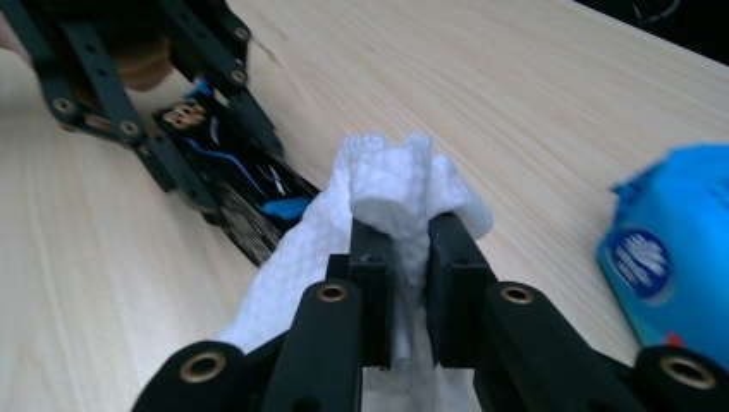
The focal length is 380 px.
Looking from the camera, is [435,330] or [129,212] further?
[129,212]

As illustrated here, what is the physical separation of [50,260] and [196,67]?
122mm

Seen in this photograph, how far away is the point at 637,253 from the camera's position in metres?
0.16

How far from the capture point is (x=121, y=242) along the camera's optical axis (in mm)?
195

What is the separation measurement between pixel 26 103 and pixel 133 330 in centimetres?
21.6

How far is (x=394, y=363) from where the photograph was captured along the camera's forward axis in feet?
0.27

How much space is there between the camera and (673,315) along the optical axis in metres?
0.14

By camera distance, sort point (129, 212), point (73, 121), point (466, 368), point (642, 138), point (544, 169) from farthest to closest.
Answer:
point (642, 138) → point (544, 169) → point (129, 212) → point (73, 121) → point (466, 368)

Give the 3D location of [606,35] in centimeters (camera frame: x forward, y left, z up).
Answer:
(36.2, -23.6, 16.7)

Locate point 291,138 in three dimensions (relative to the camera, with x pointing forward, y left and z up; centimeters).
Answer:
(25.1, 4.9, 4.6)

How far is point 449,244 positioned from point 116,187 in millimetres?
216

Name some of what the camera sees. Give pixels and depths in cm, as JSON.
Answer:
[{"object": "wipe", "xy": [387, 194], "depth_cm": 8.5}]

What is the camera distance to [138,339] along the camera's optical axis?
0.536 feet

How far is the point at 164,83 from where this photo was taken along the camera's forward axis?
11.36 inches

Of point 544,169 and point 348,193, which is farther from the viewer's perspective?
point 544,169

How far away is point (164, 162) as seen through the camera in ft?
0.52

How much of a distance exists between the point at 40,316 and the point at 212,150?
4.28 inches

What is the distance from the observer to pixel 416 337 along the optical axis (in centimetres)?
8.7
